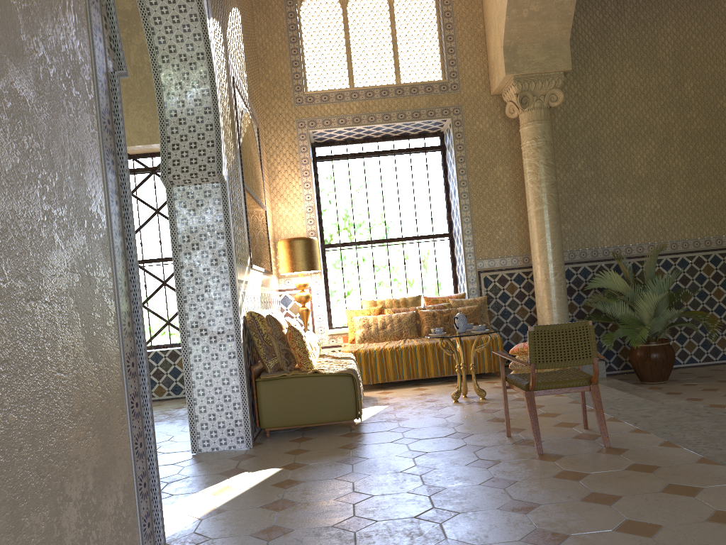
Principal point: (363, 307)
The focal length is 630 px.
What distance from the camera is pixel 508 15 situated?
10.9m

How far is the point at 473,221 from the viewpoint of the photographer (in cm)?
1235

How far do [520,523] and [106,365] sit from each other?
2832 mm

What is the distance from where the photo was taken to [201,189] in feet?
23.8

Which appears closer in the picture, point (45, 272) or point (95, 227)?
point (45, 272)

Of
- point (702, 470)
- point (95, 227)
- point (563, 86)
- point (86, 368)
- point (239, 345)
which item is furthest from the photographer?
point (563, 86)

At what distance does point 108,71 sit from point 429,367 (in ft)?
26.7

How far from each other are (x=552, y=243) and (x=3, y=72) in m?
10.2

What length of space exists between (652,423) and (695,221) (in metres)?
7.37

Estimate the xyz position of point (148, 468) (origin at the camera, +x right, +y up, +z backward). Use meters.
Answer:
(-1.29, -0.97, -3.79)

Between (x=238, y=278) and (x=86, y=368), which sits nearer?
(x=86, y=368)

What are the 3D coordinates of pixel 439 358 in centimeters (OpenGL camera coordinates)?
(135, -88, -1100)

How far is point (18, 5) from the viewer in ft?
8.87

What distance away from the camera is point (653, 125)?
40.8ft

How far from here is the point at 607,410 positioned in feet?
24.8

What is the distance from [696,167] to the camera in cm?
1246

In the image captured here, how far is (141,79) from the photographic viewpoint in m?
12.2

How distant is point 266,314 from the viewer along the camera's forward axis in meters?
8.19

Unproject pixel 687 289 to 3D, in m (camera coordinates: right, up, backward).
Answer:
(6.45, 0.37, -12.48)

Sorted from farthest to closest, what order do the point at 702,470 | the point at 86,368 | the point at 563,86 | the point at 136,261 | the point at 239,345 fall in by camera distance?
the point at 563,86 → the point at 239,345 → the point at 702,470 → the point at 136,261 → the point at 86,368

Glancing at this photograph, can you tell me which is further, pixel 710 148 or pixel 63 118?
pixel 710 148

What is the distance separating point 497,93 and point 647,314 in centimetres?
507

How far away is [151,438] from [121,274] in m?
1.01
